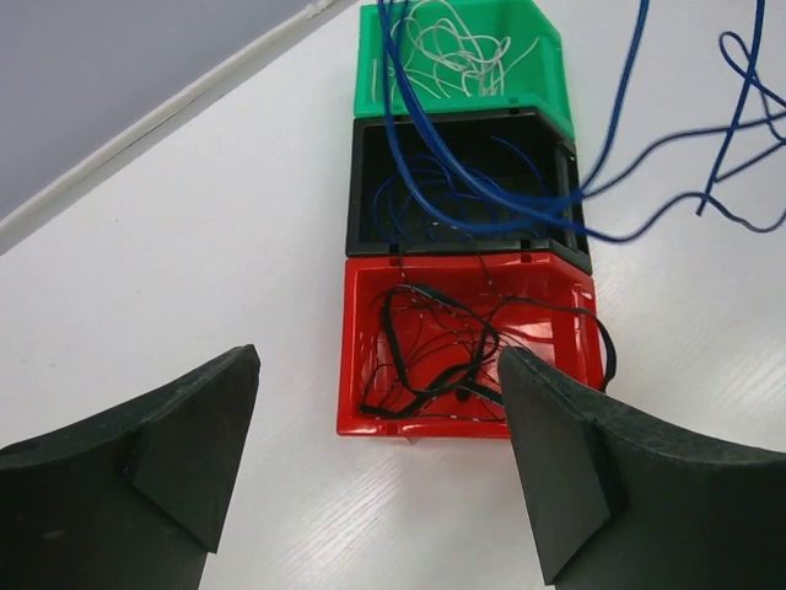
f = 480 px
Is the gripper going to be short of the adjoining black bin @ (388, 224) even after moving 100 millimeters in the direction it points? Return a boolean.
True

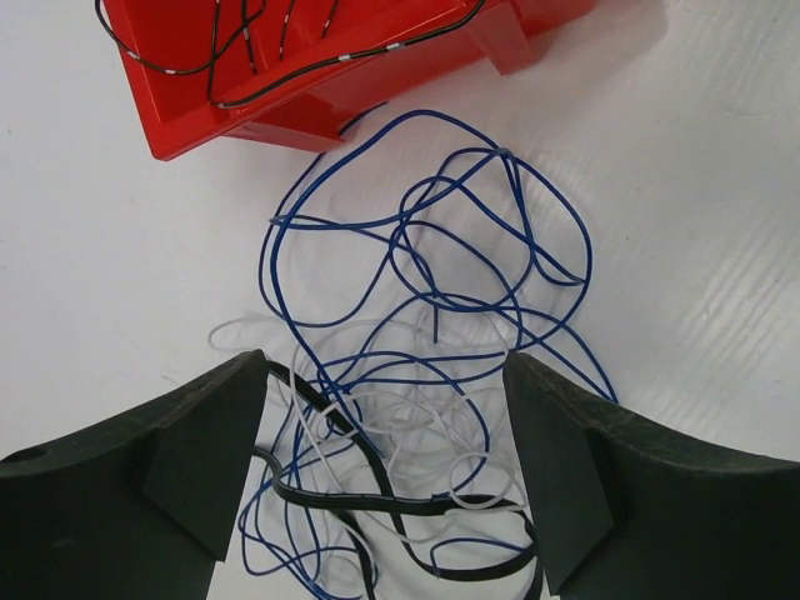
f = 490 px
Is the gripper going to be short of the red bin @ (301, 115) even after moving 150 millimeters in the direction it points? Return a boolean.
False

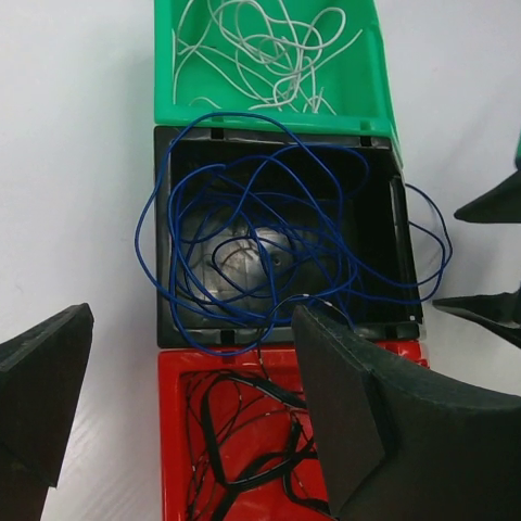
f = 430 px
Is the gripper going to be short of the adjoining black bin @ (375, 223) even after moving 290 millimeters in the direction it points? Return a boolean.
False

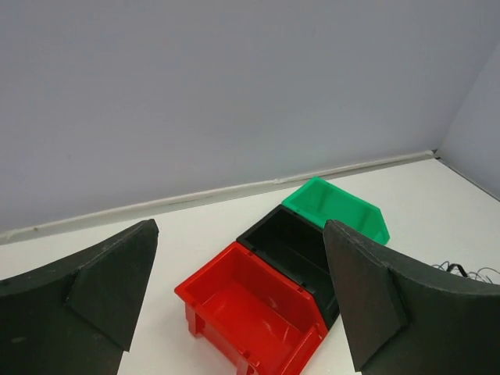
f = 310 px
Is the gripper going to be short of the adjoining black bin @ (285, 240) even after moving 460 millimeters in the direction it points? Return a boolean.
False

